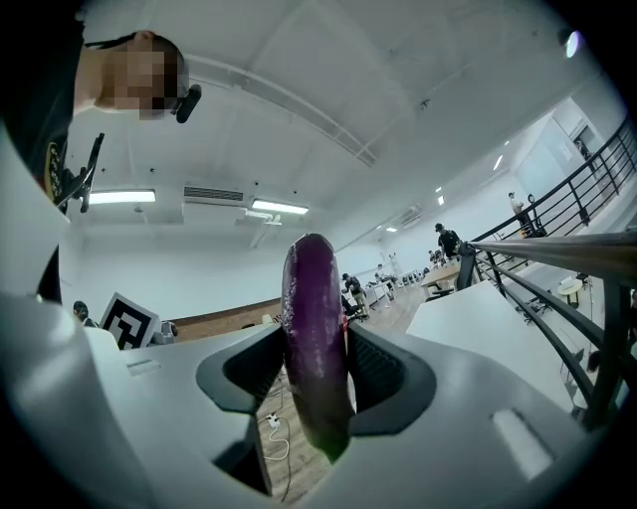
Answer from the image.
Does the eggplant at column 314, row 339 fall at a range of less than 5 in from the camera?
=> yes
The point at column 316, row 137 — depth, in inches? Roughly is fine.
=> about 82 in
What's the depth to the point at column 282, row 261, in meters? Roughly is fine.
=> about 4.05 m
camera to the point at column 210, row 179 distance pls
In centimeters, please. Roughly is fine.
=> about 207 cm
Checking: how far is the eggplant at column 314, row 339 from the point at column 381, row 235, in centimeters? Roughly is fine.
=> about 680 cm
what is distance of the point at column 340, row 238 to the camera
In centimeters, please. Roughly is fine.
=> about 398 cm
